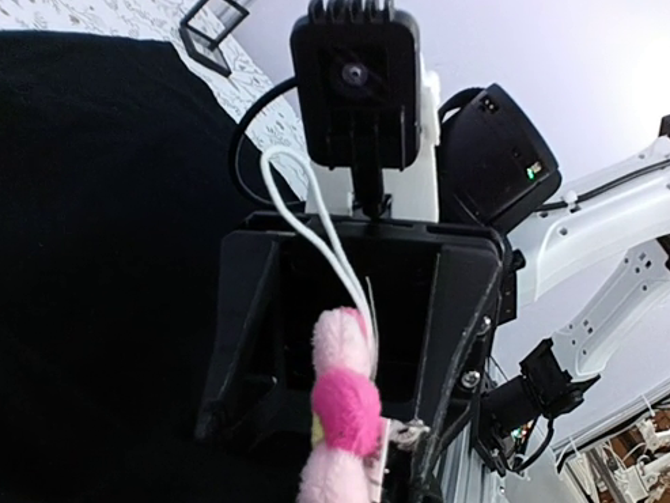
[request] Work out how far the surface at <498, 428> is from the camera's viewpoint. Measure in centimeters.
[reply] ~51.6 centimeters
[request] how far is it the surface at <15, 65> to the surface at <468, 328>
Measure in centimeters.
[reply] ~32.0 centimeters
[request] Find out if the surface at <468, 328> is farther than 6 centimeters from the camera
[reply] yes
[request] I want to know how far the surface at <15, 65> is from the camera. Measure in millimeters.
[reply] ~247 millimeters
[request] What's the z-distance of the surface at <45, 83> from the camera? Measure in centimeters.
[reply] ~26.6 centimeters
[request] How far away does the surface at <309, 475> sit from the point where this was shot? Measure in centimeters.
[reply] ~7.0 centimeters
